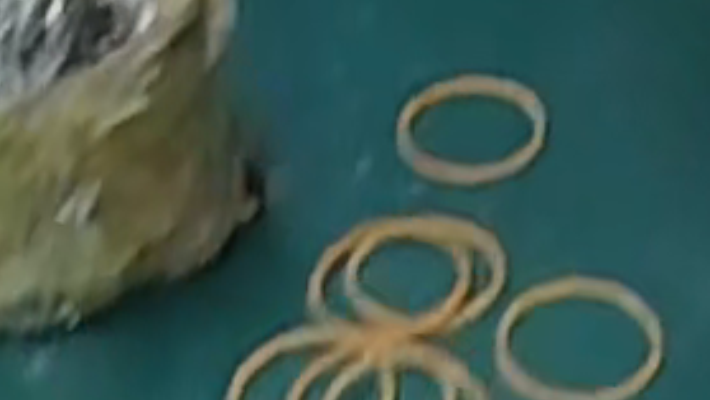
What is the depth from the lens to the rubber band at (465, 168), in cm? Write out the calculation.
Opposite edges: (394, 129), (548, 129)
Physical span parallel to the image plane ≈ 3.5 cm
Span in pixels = 548 − 394 = 154 px
Focal length ≈ 1730 px
Distance from the camera = focal length × physical span ÷ span in pixels = 1730 × 3.5 ÷ 154 = 39.3 cm
